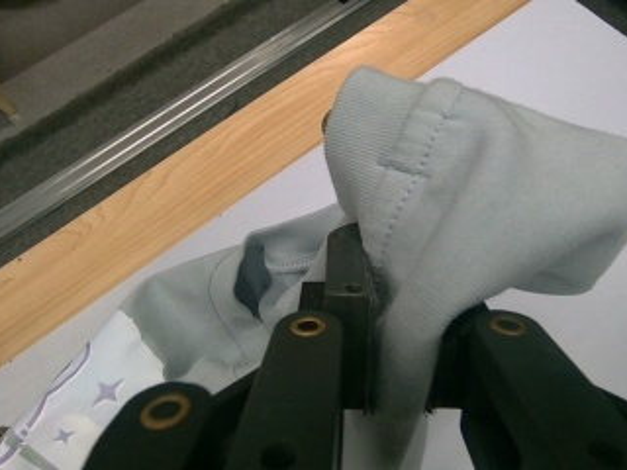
[INFO] the spot at pixel column 545, row 337 depth: 6.8 centimetres.
[INFO] farther from lens, the spot at pixel column 6, row 386 or the soft grey garment at column 469, row 206: The spot at pixel column 6, row 386.
[INFO] the spot at pixel column 614, row 79 distance from viewpoint: 36.2 centimetres.
[INFO] measured depth of the spot at pixel column 481, row 245: 8.1 centimetres.
